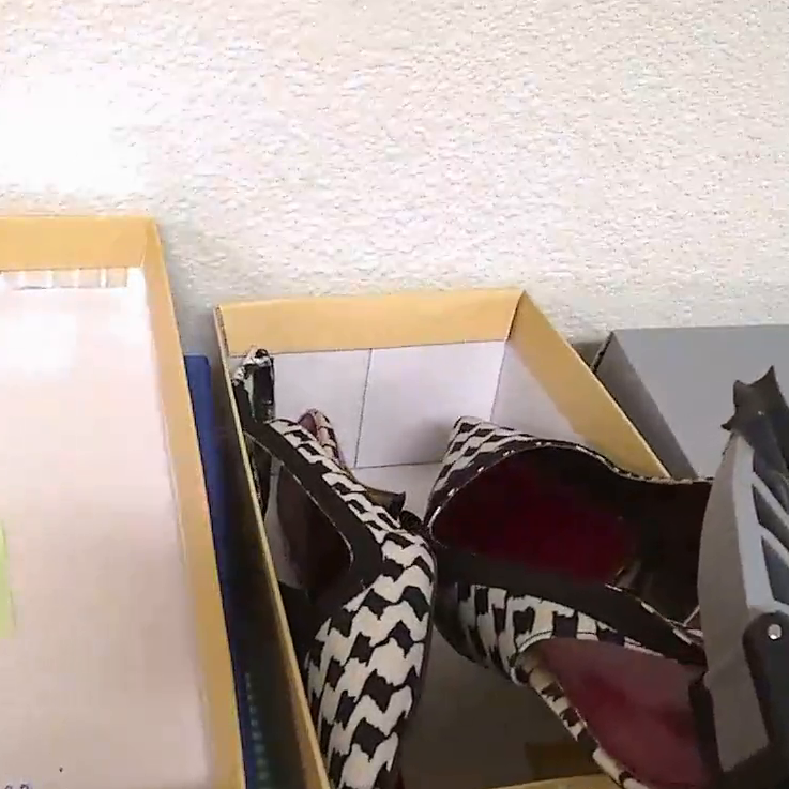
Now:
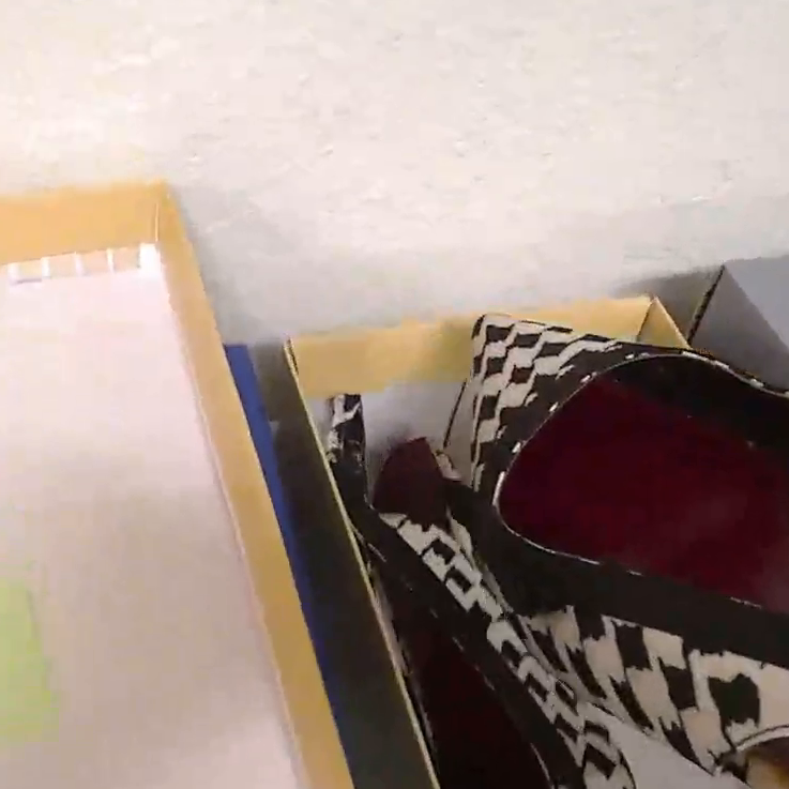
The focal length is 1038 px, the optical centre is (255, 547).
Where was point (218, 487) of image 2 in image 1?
[166, 467]
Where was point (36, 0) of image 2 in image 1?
[64, 64]
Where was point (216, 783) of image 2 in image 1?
[134, 684]
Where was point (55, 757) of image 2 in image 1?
[9, 653]
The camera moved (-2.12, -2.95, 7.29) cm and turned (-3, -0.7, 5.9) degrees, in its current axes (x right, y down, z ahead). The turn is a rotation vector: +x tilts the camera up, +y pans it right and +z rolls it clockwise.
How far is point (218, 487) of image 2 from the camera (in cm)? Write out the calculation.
Match in image 1: (166, 467)
Lens distortion: small
Without the rotation = (166, 467) rotated by (3, 0.7, -5.9) degrees = (168, 421)
Disparity in y = 421 - 487 = -66 px
Pixels from centre = 421 - 547 = -126 px
Depth = (focal length * move down - pixels from centre * move ahead) / disparity = (1038 * (-2.95) - (-126) * 7.29) / (-66) = (-3062.1 - (-918.54)) / (-66) = -2143.56 / (-66) = 32.5 cm
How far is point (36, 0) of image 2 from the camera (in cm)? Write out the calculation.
Match in image 1: (64, 64)
Lens distortion: too large to triangulate
Depth ≈ 30.6 cm
